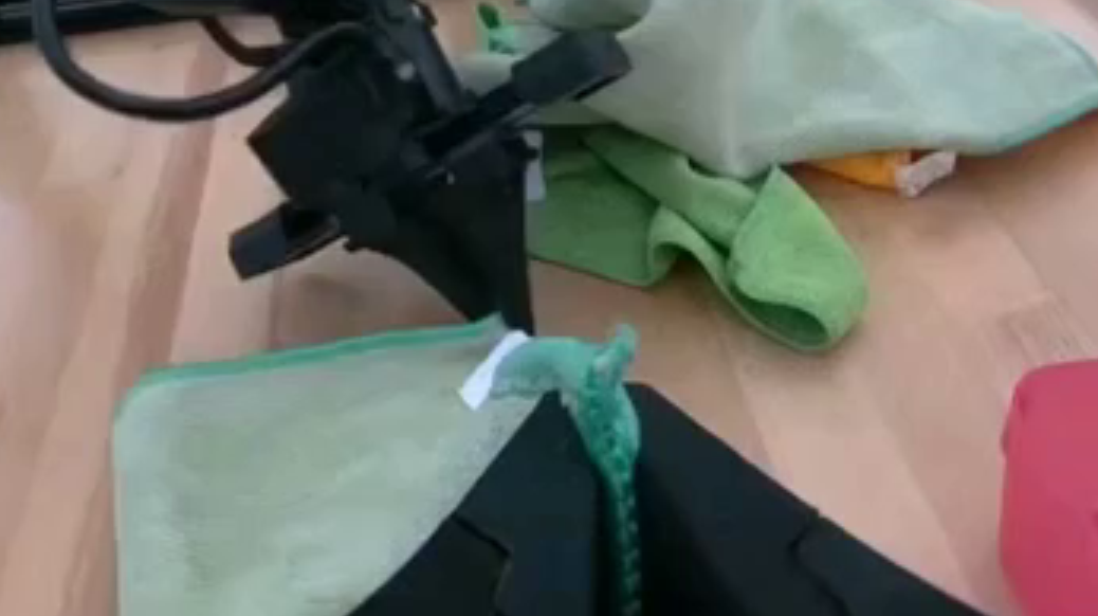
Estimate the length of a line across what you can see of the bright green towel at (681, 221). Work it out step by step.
Actual span ≈ 15.8 cm
Opposite edges: (546, 174), (864, 285)
Apparent span = √((864 − 546)² + (285 − 174)²) = 337 px
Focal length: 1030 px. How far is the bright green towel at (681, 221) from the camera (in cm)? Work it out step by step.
Depth = focal length × actual span / apparent span = 1030 × 15.8 / 337 = 48.3 cm
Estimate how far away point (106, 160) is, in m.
0.57
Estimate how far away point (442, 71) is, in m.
0.40
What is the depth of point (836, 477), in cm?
36.7
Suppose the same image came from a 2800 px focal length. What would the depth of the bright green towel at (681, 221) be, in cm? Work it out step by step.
Depth = focal length × actual span / apparent span = 2800 × 15.8 / 337 = 131.3 cm
